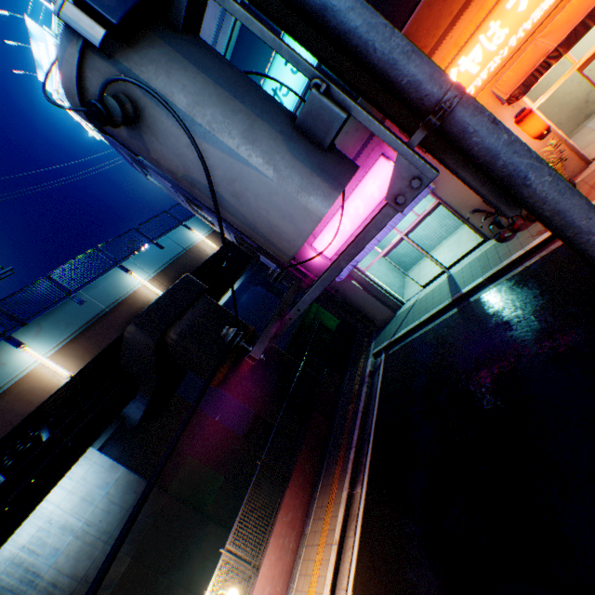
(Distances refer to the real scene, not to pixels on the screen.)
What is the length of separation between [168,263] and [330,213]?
9.09 metres

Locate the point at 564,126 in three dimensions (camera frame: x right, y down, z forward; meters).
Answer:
(9.69, -6.18, 10.78)

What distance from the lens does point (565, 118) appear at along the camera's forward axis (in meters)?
10.6

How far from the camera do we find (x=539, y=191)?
1479mm

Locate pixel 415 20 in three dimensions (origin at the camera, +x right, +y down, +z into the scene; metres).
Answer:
(3.19, -7.50, 8.07)

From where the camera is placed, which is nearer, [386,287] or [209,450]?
[386,287]

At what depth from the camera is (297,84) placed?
9.71 meters

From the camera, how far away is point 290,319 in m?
2.65

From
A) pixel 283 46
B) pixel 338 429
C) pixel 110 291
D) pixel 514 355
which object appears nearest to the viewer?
pixel 283 46

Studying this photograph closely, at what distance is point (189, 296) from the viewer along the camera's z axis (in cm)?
1437

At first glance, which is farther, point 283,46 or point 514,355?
point 514,355

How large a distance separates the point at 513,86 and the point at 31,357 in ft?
56.5

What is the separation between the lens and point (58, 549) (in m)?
14.0

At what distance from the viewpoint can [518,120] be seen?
323 inches

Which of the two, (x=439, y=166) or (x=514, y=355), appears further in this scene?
(x=439, y=166)

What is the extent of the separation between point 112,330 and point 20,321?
9.51 feet

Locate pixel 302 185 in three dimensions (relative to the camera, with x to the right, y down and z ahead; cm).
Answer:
(3, -61, 163)

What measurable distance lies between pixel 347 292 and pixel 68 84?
12.9 metres

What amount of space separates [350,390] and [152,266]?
11.5m

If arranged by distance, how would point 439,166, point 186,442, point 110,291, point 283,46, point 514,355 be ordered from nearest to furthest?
point 283,46, point 514,355, point 439,166, point 110,291, point 186,442

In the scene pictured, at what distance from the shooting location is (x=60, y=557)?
14.0 metres

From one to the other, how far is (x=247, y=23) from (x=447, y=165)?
1.30 meters

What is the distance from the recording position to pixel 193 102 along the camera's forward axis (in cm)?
155
